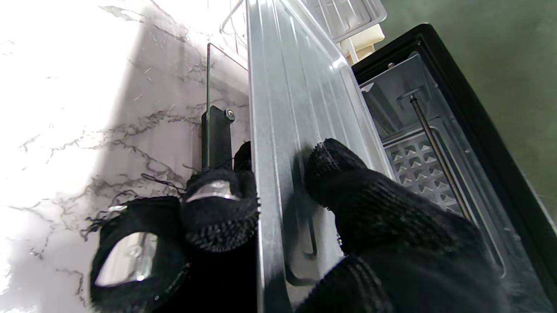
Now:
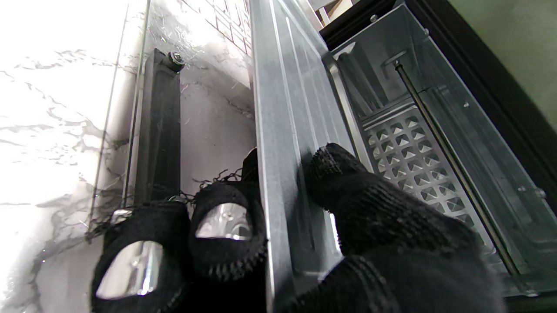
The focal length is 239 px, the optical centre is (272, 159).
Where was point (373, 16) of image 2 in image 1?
[390, 64]
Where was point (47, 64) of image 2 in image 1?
[142, 129]
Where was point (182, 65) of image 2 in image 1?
[233, 120]
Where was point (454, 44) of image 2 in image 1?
[458, 102]
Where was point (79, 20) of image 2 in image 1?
[157, 85]
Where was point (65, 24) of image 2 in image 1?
[149, 91]
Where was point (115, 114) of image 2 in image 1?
[185, 160]
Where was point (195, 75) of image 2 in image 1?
[236, 114]
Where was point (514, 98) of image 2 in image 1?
[503, 158]
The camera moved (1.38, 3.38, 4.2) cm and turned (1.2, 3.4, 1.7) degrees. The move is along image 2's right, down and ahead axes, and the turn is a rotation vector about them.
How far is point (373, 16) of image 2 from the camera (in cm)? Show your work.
Same point in image 1: (390, 64)
Lens distortion: small
With the camera's turn undone = (390, 64) rotated by (-1.2, -3.4, -1.7) degrees = (369, 69)
Shift in y = 69 - 16 = 53 px
Pixels from centre = 69 - 159 = -90 px
Depth = (focal length * move down - pixels from centre * move ahead) / shift = (239 * 3.38 - (-90) * 4.2) / 53 = (807.82 - (-378)) / 53 = 1185.82 / 53 = 22.4 cm
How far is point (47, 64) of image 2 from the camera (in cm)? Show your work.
Same point in image 1: (142, 129)
Lens distortion: small
With the camera's turn undone = (142, 129) rotated by (-1.2, -3.4, -1.7) degrees = (123, 137)
Shift in x = 123 - 47 = 76 px
Pixels from centre = 123 - 272 = -149 px
Depth = (focal length * move right - pixels from centre * move ahead) / shift = (239 * 1.38 - (-149) * 4.2) / 76 = (329.82 - (-625.8)) / 76 = 955.62 / 76 = 12.6 cm
